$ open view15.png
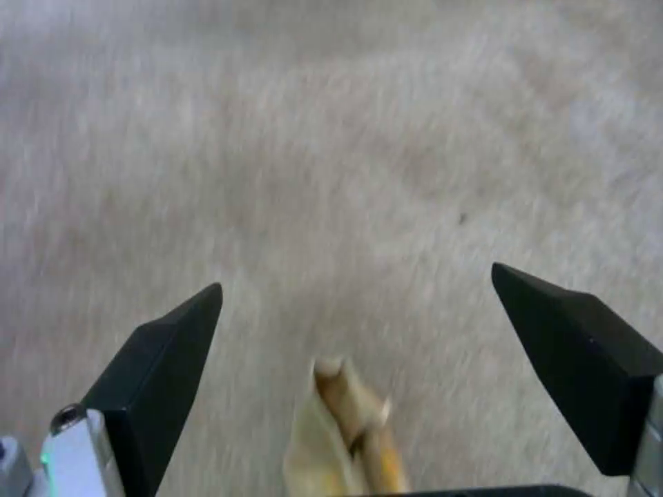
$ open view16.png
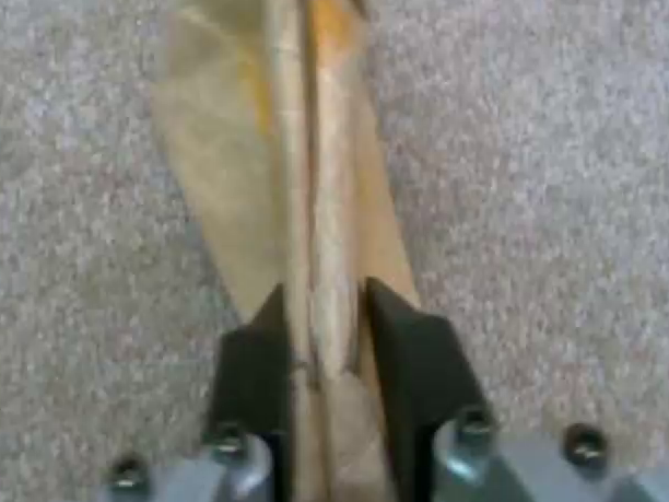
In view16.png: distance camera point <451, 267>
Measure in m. 0.158 meters
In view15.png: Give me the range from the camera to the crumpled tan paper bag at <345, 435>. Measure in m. 0.183 meters
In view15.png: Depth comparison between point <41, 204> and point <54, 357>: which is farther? point <41, 204>
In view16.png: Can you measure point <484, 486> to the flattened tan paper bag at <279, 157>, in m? 0.074 meters
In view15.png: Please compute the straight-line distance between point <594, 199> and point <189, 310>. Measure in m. 0.406 meters
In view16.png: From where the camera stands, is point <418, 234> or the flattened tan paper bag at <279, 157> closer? the flattened tan paper bag at <279, 157>
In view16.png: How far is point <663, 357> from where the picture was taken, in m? 0.163 meters
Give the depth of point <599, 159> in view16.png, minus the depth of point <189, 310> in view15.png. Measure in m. 0.079 meters
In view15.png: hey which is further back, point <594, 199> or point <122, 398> point <594, 199>
